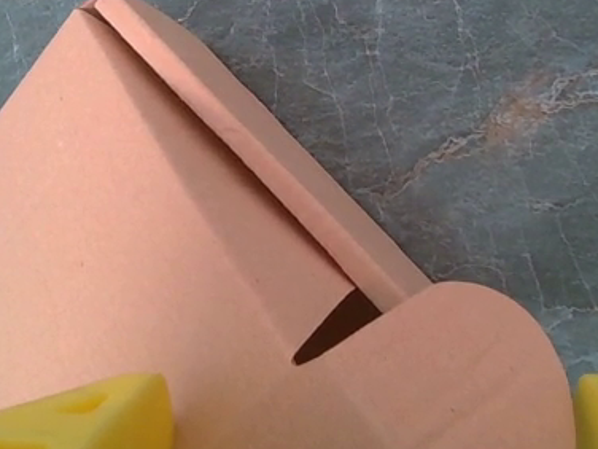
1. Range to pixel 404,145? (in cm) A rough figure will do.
It's roughly 15 cm from the lens.
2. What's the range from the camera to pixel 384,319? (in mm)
89 mm from the camera.
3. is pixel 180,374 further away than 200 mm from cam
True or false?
False
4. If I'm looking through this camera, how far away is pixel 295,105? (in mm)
I'd estimate 166 mm.
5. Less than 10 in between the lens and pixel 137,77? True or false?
True
